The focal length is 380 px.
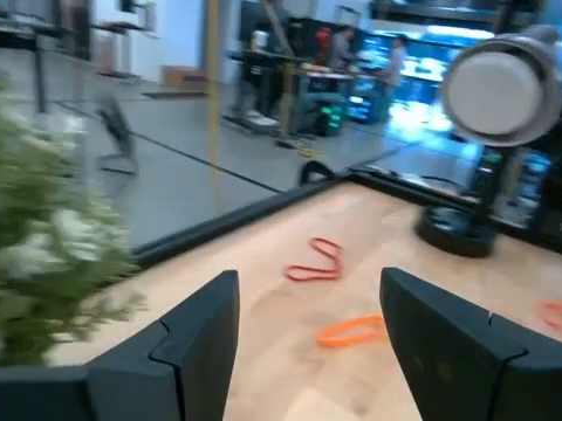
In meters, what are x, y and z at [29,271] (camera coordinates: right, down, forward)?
(-0.088, 0.022, 0.129)

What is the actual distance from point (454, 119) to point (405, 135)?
5339mm

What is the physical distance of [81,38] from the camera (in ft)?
17.299

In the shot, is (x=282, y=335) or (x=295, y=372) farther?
(x=282, y=335)

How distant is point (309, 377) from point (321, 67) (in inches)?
195.20

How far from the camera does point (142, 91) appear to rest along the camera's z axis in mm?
5859

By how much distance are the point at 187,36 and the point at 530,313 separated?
6360mm

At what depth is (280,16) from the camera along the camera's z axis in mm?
4616

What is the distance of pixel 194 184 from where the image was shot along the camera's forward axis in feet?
10.268

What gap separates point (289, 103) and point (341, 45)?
969 millimetres

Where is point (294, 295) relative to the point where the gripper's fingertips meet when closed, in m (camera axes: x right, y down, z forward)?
(0.007, 0.070, 0.294)

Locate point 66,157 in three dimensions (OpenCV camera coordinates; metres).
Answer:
(-0.099, -0.025, 0.172)

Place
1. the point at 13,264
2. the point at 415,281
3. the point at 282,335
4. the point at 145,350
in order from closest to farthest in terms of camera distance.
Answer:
the point at 145,350 → the point at 415,281 → the point at 13,264 → the point at 282,335

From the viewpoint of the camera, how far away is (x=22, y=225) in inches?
5.92

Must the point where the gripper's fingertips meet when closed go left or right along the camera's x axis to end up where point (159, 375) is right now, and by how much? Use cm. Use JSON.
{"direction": "left", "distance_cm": 2.5}

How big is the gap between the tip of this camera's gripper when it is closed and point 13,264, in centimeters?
10.2

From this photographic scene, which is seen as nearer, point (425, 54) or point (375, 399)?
point (375, 399)

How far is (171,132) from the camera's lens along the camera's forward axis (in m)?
4.446

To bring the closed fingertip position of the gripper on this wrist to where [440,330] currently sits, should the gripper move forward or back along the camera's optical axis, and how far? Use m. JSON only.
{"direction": "back", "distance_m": 0.035}

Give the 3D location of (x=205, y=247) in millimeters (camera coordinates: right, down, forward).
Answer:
(-92, 45, 460)

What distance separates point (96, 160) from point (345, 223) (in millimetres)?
3175

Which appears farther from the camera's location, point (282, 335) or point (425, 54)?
point (425, 54)

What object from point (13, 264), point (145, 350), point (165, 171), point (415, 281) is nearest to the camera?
point (145, 350)

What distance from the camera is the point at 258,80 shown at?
497.6cm

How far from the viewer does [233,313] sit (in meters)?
0.092

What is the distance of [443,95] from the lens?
43.1 centimetres

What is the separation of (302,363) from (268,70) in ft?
16.252
